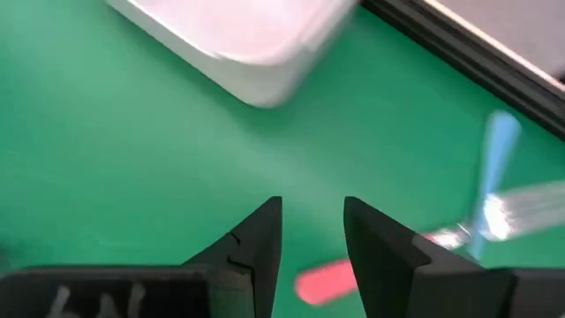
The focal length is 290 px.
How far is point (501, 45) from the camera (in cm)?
21.5
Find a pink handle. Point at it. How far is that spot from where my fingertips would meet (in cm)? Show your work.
Where the fingertips would meet: at (314, 210), depth ≈ 10.9 cm
Pink handle: at (322, 283), depth ≈ 18.9 cm
Forward = object depth − fingertip depth = 18.9 − 10.9 = 8.0 cm
Right of the fingertips ≈ 1.3 cm
Down from the fingertips ≈ 6.2 cm
Straight-line distance = √(forward² + right² + down²) = √(8.0² + 1.3² + 6.2²) = 10.2 cm
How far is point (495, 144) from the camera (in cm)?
21.3
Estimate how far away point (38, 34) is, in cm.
22.5
